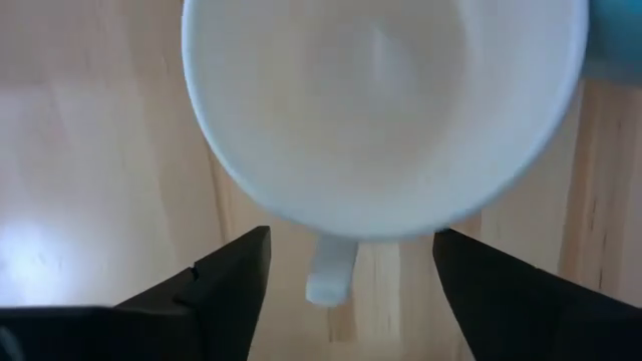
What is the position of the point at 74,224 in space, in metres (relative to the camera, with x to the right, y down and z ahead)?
(-0.146, 0.024, 0.188)

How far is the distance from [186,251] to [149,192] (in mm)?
40

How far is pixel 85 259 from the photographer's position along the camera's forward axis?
194 millimetres

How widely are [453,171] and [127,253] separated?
0.625 ft

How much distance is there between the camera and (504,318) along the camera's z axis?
7.1cm

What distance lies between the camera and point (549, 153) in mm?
162

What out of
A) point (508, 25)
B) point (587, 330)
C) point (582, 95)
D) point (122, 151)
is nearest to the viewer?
point (587, 330)

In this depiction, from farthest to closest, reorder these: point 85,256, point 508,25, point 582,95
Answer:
point 85,256 → point 582,95 → point 508,25

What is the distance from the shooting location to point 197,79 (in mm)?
72

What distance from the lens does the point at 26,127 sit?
172 millimetres

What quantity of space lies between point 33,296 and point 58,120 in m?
0.119

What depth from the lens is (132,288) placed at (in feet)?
0.653

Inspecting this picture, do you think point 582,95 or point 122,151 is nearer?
point 582,95

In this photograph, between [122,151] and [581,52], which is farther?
[122,151]

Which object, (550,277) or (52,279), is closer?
(550,277)

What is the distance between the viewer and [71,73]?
162mm

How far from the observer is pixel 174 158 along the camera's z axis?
0.173m

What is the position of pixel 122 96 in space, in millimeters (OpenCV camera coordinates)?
(-103, -44, 164)

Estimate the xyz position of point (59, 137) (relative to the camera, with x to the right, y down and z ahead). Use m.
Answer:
(-0.142, -0.024, 0.173)

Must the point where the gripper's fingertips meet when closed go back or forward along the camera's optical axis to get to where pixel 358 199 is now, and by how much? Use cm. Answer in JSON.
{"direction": "back", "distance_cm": 2.5}

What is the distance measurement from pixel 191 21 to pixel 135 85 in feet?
0.383

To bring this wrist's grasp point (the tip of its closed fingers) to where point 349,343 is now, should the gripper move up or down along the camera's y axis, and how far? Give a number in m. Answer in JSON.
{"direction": "down", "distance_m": 0.081}

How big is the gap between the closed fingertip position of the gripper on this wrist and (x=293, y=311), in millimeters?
110

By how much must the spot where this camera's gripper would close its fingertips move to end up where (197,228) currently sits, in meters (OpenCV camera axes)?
(-0.082, 0.006, 0.075)

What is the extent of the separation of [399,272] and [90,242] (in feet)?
0.598

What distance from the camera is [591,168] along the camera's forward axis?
16.3cm
